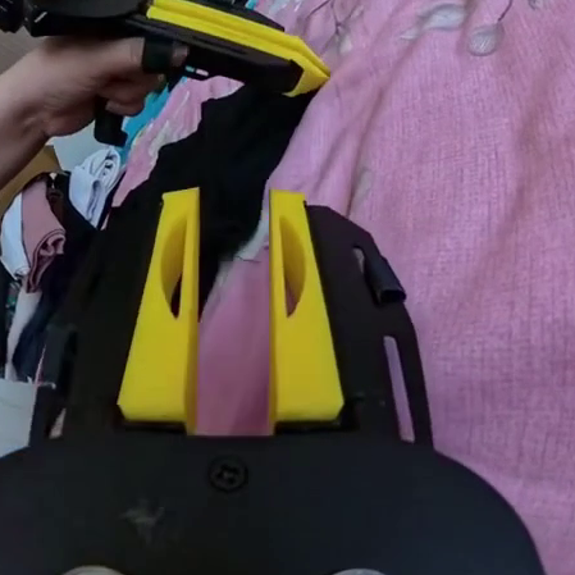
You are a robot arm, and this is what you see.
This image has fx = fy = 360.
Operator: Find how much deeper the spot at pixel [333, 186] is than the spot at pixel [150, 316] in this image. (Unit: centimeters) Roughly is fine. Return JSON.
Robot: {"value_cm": 8}
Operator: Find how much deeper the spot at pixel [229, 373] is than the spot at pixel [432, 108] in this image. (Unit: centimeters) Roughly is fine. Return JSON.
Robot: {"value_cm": 4}
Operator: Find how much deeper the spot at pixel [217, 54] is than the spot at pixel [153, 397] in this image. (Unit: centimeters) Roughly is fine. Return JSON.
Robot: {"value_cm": 9}
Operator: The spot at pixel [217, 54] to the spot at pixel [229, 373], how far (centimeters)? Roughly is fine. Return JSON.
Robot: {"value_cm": 16}
